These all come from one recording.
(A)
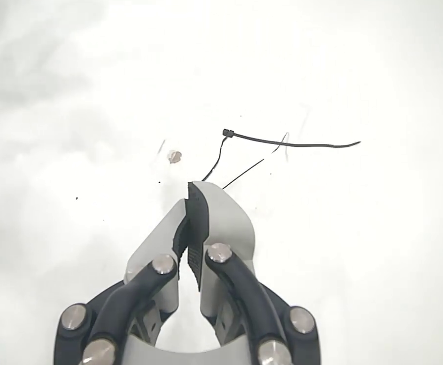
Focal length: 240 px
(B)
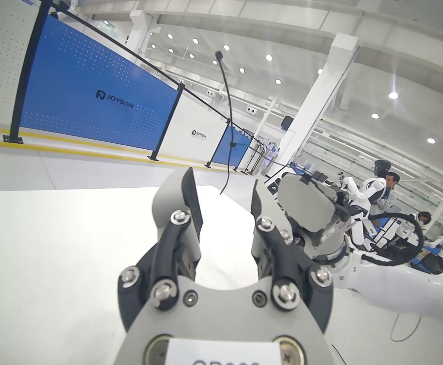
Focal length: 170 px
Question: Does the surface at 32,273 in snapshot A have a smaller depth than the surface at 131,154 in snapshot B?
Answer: yes

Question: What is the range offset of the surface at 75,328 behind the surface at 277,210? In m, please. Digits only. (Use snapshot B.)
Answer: 0.074

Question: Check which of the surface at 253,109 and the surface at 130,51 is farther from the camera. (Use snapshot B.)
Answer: surface at 253,109

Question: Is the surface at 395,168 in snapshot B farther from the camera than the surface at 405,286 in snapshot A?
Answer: yes

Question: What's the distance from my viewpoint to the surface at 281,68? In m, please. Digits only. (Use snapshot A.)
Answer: 0.244

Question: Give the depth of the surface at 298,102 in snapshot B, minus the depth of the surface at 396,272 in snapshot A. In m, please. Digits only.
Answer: 4.705

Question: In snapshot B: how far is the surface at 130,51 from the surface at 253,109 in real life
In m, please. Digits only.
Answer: 4.362

